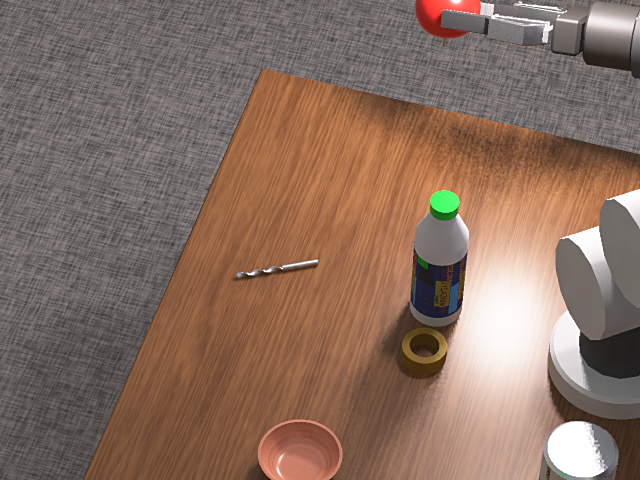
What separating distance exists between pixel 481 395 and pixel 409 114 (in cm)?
40.8

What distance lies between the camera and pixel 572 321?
2.599 meters

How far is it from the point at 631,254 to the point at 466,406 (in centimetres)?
33.2

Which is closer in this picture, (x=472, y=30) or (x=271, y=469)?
(x=271, y=469)

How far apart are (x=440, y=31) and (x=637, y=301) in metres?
0.516

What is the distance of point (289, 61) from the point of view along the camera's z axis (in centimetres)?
374.0

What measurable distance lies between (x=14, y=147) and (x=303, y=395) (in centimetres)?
116.9

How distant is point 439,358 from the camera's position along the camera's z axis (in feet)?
8.478

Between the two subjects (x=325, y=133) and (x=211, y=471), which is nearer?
(x=211, y=471)

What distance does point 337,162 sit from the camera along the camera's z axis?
9.140 ft

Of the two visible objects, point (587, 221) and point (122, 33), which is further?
point (122, 33)

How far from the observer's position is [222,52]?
375.0 centimetres

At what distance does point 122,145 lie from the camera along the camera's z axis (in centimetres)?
362.3

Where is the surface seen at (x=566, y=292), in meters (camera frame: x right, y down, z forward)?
(0.252, 0.054, 2.505)

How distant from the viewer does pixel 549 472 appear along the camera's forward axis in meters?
2.397

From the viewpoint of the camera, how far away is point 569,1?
3.834 m

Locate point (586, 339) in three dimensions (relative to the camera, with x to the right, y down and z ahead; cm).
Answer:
(27.7, 10.3, 254.2)
